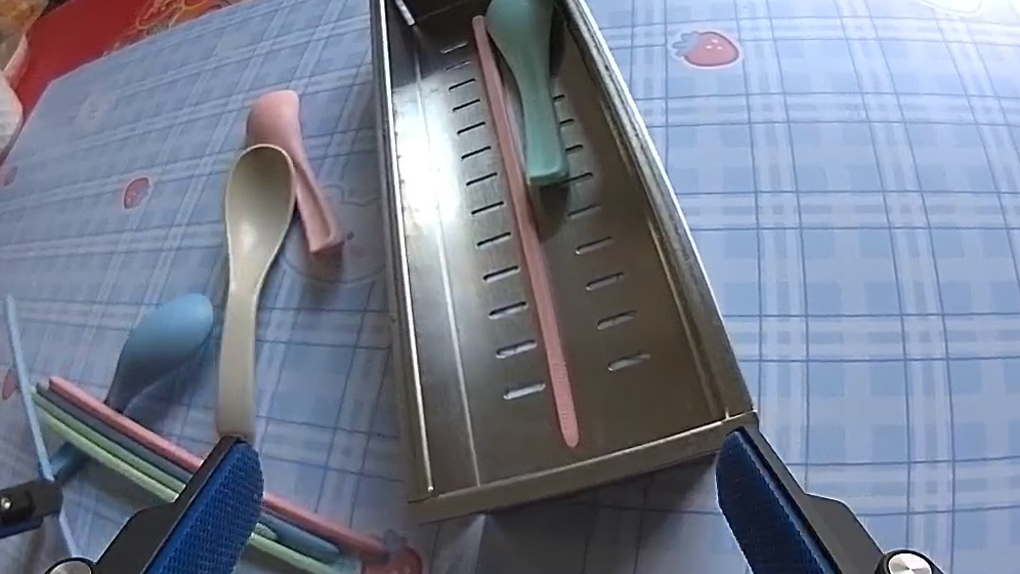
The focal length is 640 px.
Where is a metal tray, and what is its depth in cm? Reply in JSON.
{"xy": [661, 392], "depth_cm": 19.8}
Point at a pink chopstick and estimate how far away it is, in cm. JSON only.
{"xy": [536, 267], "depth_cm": 23.5}
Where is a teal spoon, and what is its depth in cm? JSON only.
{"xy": [519, 16], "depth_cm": 28.3}
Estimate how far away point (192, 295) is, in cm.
28.4
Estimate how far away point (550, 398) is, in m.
0.211
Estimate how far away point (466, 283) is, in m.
0.244
